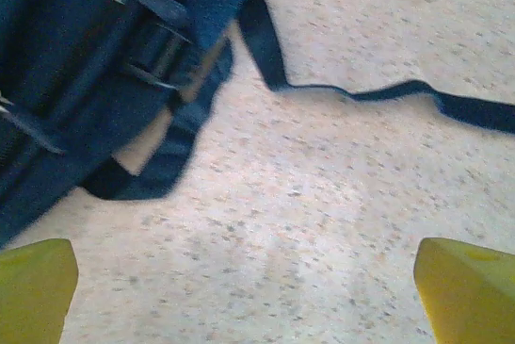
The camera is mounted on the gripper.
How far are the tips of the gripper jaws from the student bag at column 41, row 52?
139 mm
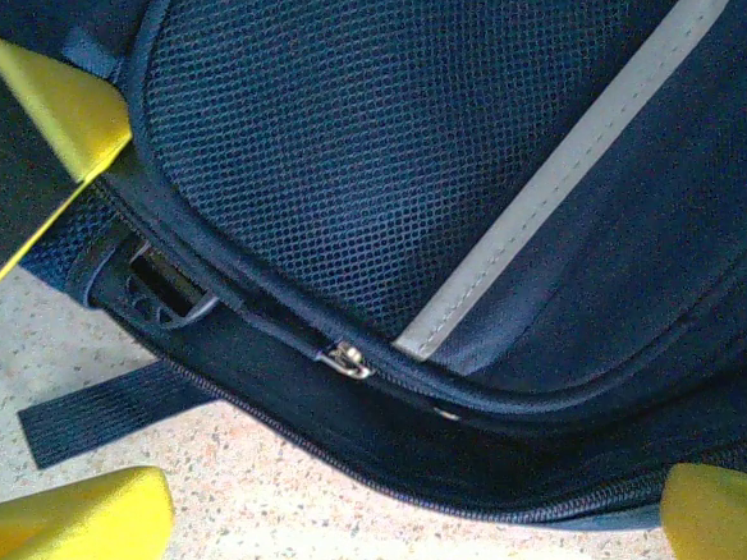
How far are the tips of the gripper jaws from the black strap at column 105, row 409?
186 mm
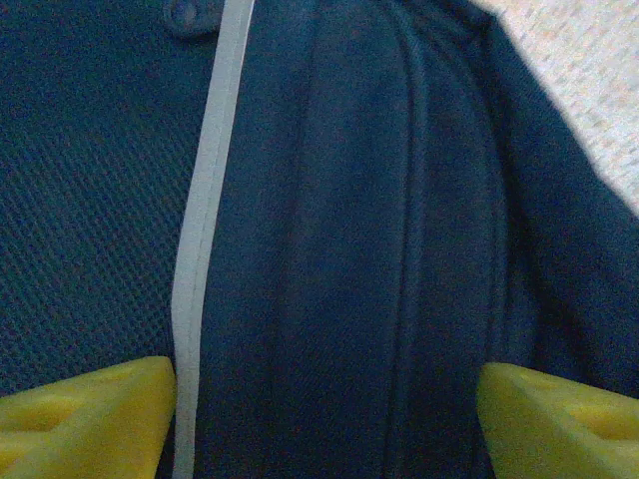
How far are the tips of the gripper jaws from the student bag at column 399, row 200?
49 mm
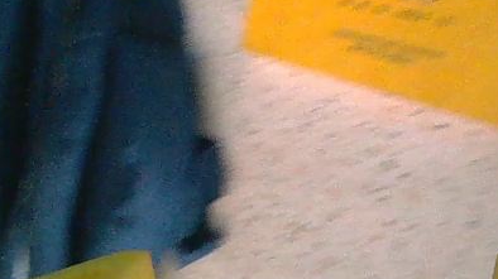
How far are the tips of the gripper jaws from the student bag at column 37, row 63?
222 mm
